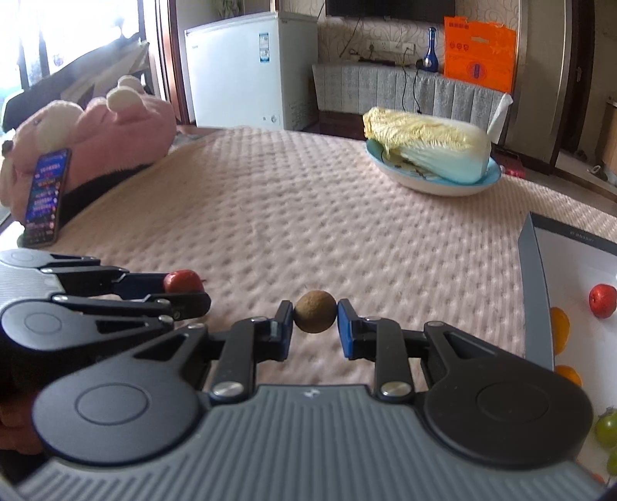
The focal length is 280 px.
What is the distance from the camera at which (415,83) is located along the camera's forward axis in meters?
1.401

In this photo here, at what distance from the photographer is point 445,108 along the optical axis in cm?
139.9

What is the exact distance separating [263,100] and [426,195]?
1.648 m

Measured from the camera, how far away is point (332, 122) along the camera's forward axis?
6.010 ft

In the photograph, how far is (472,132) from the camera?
31.8 centimetres

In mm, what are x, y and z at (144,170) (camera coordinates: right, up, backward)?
(-281, 109, -409)

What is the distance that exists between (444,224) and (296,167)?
224mm

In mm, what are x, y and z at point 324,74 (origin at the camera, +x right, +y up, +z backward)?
(71, 1045, -1631)

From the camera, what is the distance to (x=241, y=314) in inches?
8.27

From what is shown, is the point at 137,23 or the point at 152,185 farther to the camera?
the point at 137,23

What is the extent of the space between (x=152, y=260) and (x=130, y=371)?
0.778 feet

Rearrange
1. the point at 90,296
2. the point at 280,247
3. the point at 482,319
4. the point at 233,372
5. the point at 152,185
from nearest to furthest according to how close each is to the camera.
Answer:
1. the point at 233,372
2. the point at 90,296
3. the point at 482,319
4. the point at 280,247
5. the point at 152,185

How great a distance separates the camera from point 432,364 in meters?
0.074

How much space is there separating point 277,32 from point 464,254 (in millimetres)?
1680

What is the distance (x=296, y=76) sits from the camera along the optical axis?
1.675 m

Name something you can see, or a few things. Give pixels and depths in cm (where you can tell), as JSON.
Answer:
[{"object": "grey tray", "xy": [534, 292], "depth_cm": 18.0}, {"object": "little brown fruit", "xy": [314, 316], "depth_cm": 13.3}, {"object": "red fruit", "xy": [602, 300]}]

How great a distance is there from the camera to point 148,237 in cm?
28.7

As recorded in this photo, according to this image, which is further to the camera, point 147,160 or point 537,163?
point 537,163
